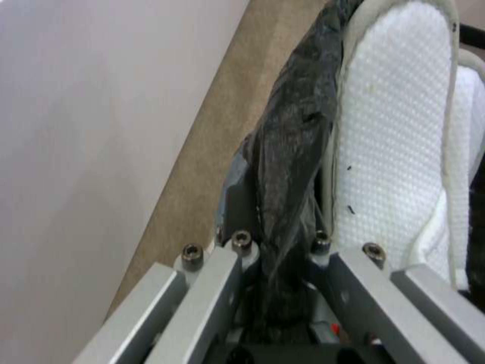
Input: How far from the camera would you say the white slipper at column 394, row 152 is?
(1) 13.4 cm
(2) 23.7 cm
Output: (1) 13.4 cm
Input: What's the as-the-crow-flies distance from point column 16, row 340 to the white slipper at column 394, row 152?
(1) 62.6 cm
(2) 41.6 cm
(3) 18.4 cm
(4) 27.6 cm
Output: (2) 41.6 cm
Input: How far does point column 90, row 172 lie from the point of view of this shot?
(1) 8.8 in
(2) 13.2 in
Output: (2) 13.2 in
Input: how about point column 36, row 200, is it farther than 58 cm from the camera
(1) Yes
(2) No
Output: (2) No
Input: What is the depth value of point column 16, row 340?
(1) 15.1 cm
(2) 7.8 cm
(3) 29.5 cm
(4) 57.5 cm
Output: (3) 29.5 cm
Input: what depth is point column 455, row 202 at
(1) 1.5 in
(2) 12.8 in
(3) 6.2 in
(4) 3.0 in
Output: (3) 6.2 in
